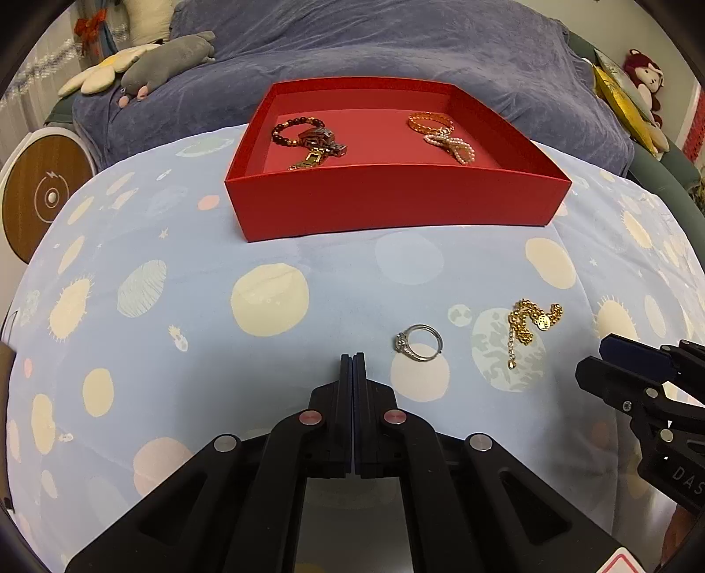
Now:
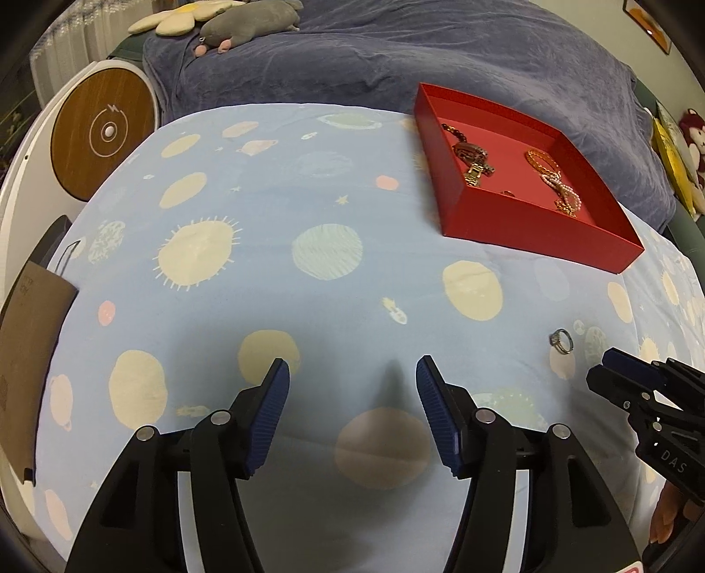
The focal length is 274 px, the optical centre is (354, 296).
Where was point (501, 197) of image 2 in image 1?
[273, 177]
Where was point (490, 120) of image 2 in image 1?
[362, 97]
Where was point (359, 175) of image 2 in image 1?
[188, 202]
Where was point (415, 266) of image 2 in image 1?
[207, 285]
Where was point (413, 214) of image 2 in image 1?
[222, 228]
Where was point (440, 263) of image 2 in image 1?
[236, 275]
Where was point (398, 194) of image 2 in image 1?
[216, 210]
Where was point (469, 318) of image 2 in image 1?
[257, 334]
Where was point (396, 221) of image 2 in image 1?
[203, 241]
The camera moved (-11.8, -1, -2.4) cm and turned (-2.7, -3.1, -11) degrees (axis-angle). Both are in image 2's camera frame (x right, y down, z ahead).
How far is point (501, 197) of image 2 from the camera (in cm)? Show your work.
Match in image 1: (273, 177)
Lens distortion: too large to triangulate
Depth ≈ 15.1 cm
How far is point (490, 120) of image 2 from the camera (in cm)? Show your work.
Match in image 1: (362, 97)
Lens distortion: too large to triangulate
Depth ≈ 29.0 cm
